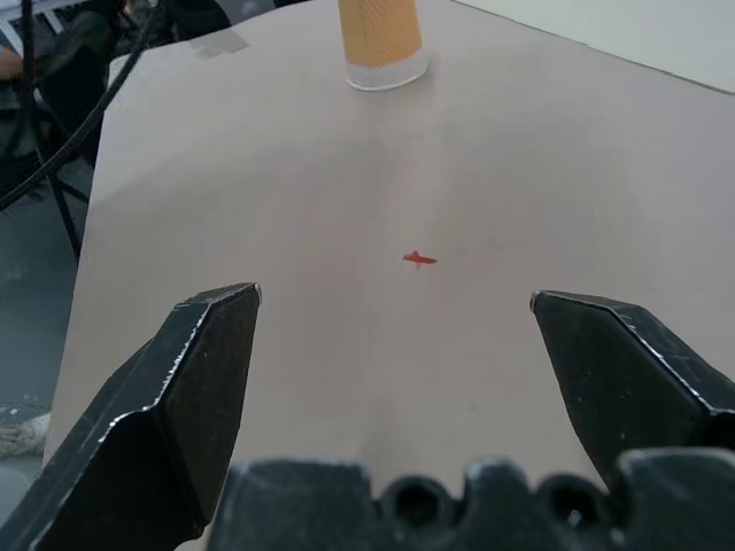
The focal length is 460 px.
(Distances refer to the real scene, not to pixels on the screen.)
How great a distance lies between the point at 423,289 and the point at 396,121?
0.534 ft

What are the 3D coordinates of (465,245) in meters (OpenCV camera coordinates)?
(0.046, -0.012, 0.211)

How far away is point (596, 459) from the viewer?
7.9cm

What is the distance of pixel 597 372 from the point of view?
0.258 feet

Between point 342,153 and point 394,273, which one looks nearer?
point 394,273

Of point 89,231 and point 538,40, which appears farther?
point 538,40

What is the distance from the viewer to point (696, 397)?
0.059 metres

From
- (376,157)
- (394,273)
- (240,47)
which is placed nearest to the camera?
(394,273)

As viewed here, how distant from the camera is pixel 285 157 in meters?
0.304

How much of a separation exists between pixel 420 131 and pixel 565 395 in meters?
0.236

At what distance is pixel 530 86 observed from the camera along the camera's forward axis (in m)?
0.314

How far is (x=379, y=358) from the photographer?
171 mm

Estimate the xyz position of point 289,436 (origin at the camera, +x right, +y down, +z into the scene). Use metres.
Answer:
(-0.026, 0.057, 0.155)

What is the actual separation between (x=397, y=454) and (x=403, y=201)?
0.452 ft

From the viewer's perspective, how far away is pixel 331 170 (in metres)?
0.280

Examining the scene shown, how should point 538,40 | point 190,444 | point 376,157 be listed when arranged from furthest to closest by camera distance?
point 538,40 → point 376,157 → point 190,444

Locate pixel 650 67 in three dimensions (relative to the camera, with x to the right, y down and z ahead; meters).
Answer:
(0.192, -0.138, 0.304)

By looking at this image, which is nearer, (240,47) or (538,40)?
(538,40)

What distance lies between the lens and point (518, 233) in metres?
0.210

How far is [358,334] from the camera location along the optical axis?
0.182 m

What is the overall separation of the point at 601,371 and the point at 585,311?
11mm

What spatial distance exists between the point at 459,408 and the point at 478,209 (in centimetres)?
11.2

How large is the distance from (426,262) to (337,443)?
0.091 meters
